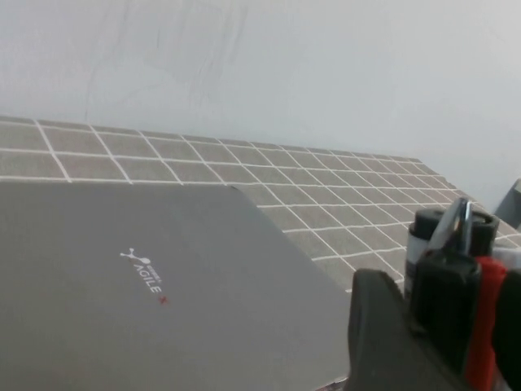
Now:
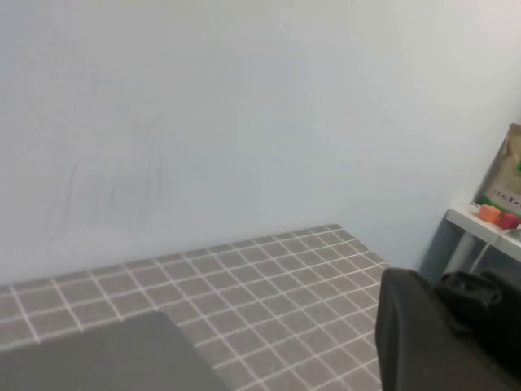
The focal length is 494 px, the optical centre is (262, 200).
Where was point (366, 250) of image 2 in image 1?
[455, 187]
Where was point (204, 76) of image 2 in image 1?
out of view
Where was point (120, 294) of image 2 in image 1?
[179, 161]
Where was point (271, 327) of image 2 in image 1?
[370, 233]
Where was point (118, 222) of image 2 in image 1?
[185, 68]
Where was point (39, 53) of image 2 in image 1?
out of view
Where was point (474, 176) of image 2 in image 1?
out of view
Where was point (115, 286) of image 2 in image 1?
[171, 152]
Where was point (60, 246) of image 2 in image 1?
[108, 80]
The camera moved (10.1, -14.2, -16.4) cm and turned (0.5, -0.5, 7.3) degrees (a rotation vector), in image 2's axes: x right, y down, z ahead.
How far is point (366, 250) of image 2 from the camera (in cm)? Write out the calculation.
Match in image 1: (455, 187)
Lens distortion: small
Corrected for the turn = (455, 187) rotated by (-0.5, 0.5, -7.3) degrees = (457, 166)
Disparity in x = 457 - 366 = 91 px
Pixels from centre = 457 - 262 = 195 px
Depth = (focal length * move right - pixels from centre * move ahead) / disparity = (494 * 10.1 - 195 * (-16.4)) / 91 = (4989.4 - (-3198)) / 91 = 8187.4 / 91 = 90.0 cm
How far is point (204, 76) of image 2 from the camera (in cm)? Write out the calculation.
Match in image 1: out of view, so can't triangulate
Depth ≈ 62.2 cm
